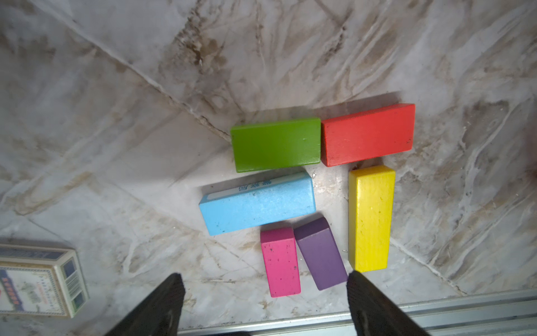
Input: How far is the fingertip position from the yellow block at (372, 182)? (in cm) Digits only.
Output: 10.4
Input: How far is the fingertip position from the green block at (284, 144)? (in cm) Digits only.
Output: 7.8
Input: How far is the fingertip position from the blue block at (280, 198)? (in cm) Digits only.
Output: 5.8
